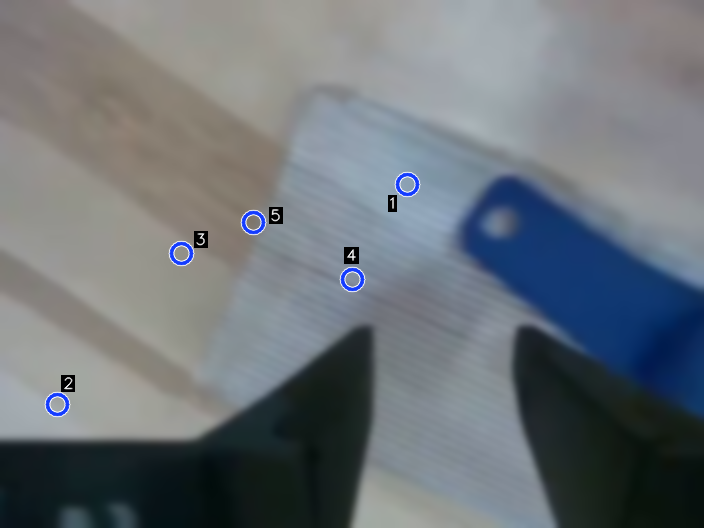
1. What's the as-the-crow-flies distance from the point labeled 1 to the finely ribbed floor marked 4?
Measured point to point, the point labeled 1 and the finely ribbed floor marked 4 are 4 cm apart.
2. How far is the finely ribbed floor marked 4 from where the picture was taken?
The depth of the finely ribbed floor marked 4 is 17 cm.
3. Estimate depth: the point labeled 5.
In camera coordinates, the point labeled 5 has a depth of 17 cm.
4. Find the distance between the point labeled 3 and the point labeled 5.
The distance separating the point labeled 3 and the point labeled 5 is roughly 3 cm.
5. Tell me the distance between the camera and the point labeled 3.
The photo places the point labeled 3 at a depth of 18 cm.
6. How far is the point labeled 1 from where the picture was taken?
Relative to the camera, the point labeled 1 sits at a depth of 16 cm.
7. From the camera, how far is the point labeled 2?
The camera sees the point labeled 2 at a depth of 20 cm.
